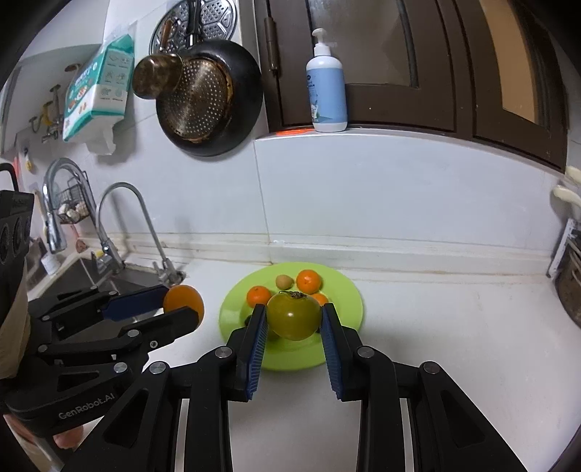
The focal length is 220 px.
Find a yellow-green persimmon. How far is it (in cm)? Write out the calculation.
Location: (295, 315)
Opposite edges: (267, 314), (321, 317)
Span in pixels = √((321 − 267)² + (317 − 314)²) = 54 px
Physical span ≈ 2.8 cm
Distance = focal length × physical span / span in pixels = 220 × 2.8 / 54 = 11.4 cm
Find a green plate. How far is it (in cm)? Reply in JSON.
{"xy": [236, 309], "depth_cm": 34.5}
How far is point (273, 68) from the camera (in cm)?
30.8
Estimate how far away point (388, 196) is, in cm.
34.5
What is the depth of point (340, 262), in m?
0.422
